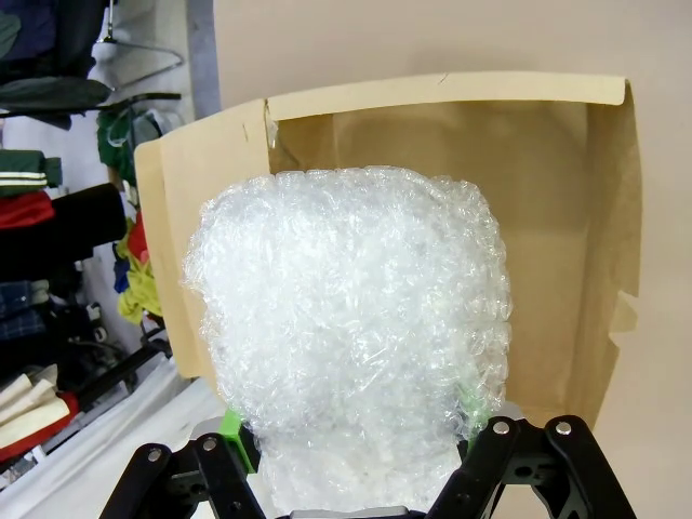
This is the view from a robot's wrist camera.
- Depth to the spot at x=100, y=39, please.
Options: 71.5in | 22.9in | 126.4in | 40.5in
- 40.5in
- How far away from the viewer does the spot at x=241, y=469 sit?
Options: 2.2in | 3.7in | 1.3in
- 3.7in
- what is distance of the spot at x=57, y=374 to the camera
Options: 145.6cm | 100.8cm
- 100.8cm
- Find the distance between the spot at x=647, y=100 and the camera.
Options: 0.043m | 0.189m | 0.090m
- 0.189m
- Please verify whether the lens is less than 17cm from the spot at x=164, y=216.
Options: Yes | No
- No
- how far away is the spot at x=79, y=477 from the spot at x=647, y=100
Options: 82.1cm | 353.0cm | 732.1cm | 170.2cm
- 170.2cm
